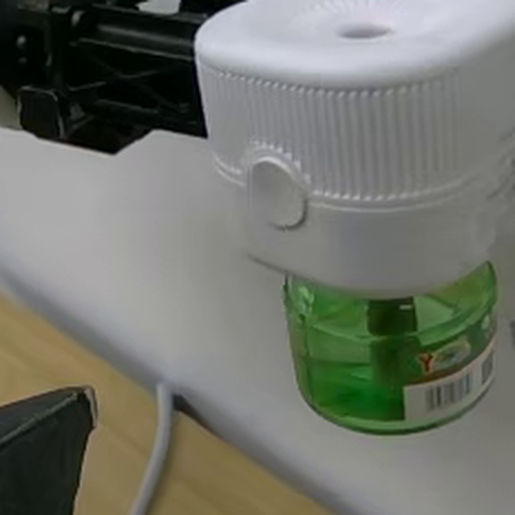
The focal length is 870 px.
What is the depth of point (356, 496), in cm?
41.1
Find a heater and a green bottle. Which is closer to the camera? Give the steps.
Heater: pixel (370, 122), depth: about 13.9 cm
Green bottle: pixel (392, 343), depth: about 17.2 cm
Comparison: 13.9 < 17.2
Closer: heater
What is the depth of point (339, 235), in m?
0.152
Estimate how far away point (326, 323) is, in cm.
17.4
